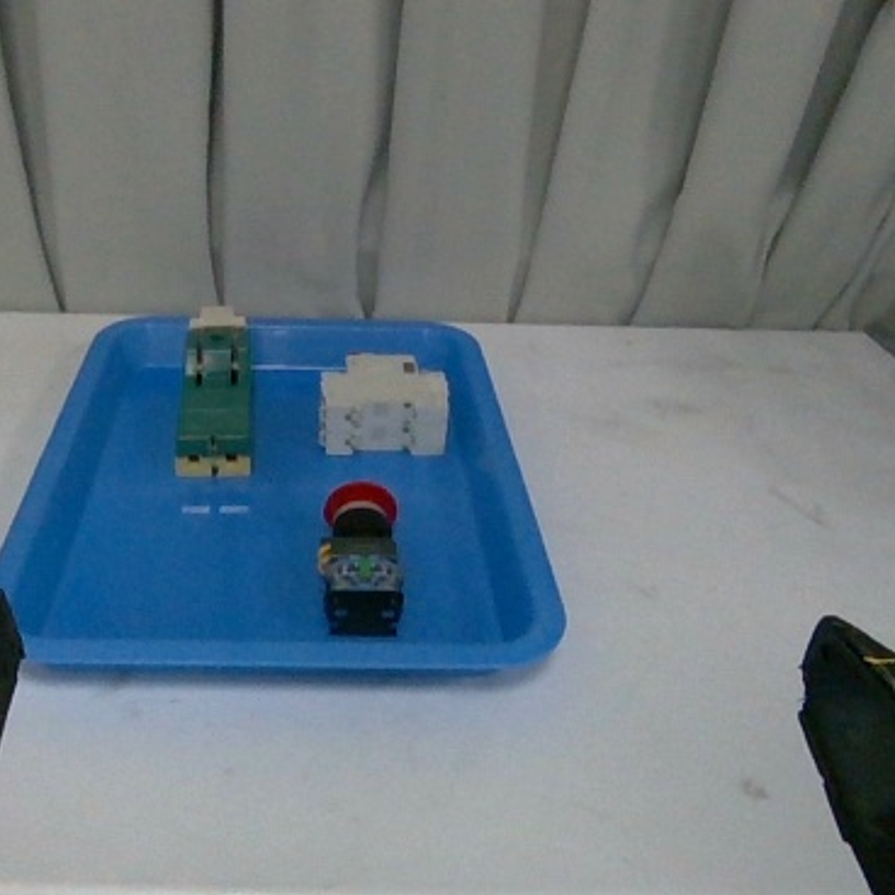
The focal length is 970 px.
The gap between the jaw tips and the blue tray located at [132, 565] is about 16.6in.
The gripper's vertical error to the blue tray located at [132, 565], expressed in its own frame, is 10.1in down.
